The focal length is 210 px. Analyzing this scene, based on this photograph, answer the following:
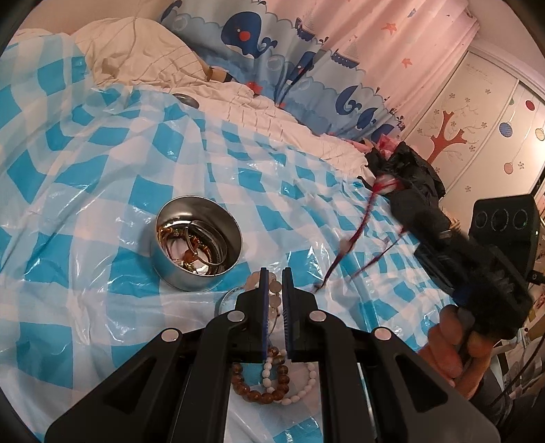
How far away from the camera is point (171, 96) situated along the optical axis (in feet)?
1.202

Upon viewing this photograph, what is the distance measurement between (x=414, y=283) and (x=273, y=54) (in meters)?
1.097

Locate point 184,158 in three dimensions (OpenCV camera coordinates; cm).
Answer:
(-14.0, -10.0, 31.1)

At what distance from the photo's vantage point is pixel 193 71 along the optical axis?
0.686m

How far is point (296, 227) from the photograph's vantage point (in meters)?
0.369

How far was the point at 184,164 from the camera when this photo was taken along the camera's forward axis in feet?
1.005

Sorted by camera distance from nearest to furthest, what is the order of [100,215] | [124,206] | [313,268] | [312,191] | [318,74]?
[100,215]
[124,206]
[313,268]
[312,191]
[318,74]

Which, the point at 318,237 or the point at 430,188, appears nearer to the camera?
the point at 318,237

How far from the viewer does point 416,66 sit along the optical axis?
0.919 meters

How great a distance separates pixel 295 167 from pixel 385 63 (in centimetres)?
101.9

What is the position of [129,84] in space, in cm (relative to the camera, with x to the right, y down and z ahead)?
(-43.9, -42.1, 44.3)

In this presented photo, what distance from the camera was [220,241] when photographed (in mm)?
248

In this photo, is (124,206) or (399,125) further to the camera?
(399,125)

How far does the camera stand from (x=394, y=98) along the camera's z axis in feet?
3.650

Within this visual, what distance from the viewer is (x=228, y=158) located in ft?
1.363

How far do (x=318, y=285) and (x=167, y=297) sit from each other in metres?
0.206

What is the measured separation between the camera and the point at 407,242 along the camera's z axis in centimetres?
70.9

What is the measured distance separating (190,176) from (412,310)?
19.51 inches

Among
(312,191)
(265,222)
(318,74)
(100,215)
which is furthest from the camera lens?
(318,74)

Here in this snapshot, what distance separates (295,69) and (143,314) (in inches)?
44.87

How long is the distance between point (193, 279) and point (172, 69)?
32.36 inches

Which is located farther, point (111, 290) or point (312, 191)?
point (312, 191)

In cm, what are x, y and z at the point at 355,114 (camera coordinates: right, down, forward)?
(50.8, -65.3, 112.6)
